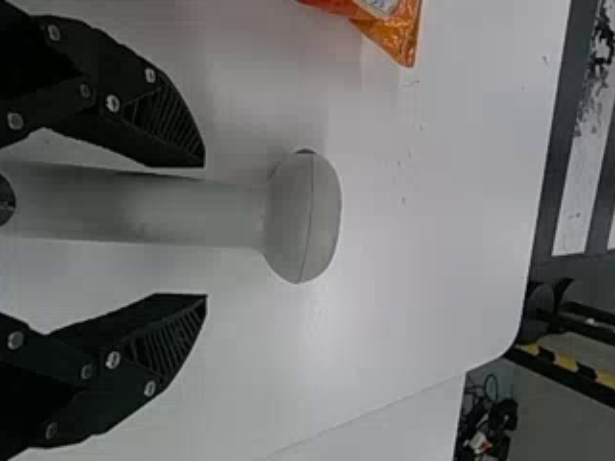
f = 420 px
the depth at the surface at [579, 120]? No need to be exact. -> 196 cm
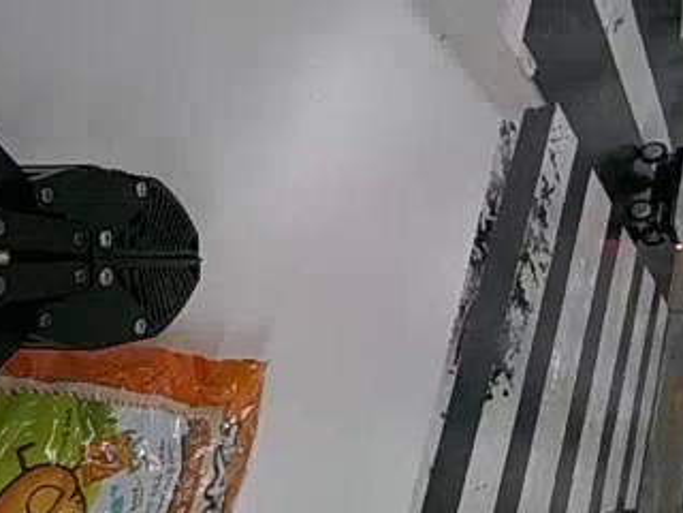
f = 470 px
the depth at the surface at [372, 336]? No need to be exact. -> 39 cm
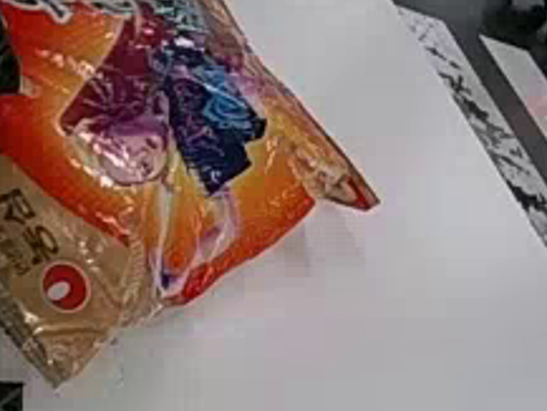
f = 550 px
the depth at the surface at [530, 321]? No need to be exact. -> 39 cm
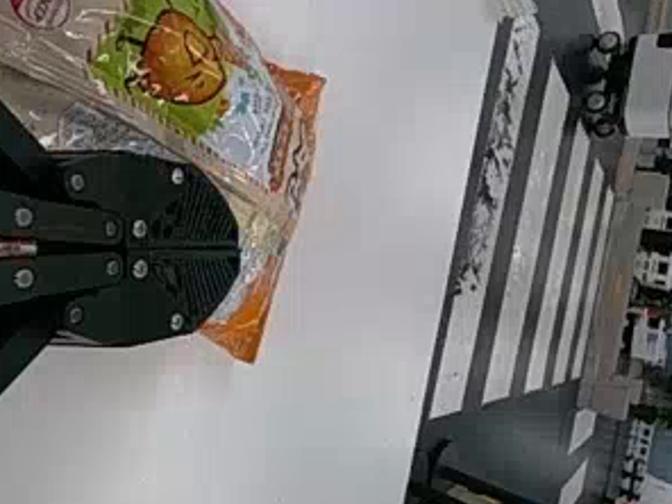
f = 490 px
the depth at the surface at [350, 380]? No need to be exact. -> 43 cm
